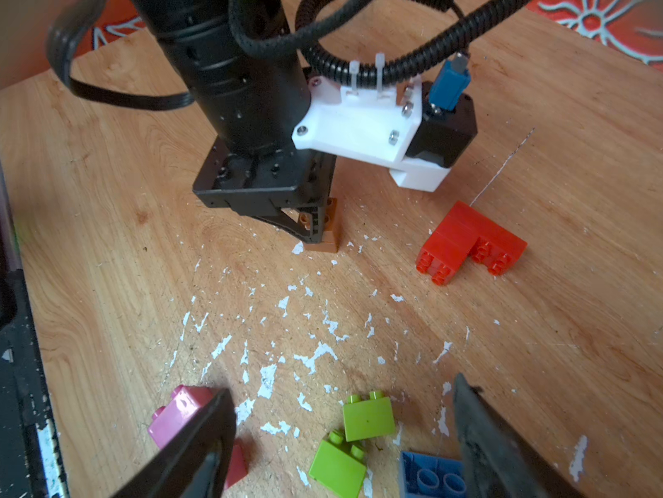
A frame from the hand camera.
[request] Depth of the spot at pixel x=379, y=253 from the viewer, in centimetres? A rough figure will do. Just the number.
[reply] 26
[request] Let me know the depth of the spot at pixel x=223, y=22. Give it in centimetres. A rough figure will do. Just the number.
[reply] 11
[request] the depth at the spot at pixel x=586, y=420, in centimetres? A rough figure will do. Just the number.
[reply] 19
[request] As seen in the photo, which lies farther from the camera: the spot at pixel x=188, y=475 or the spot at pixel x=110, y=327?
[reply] spot at pixel x=110, y=327
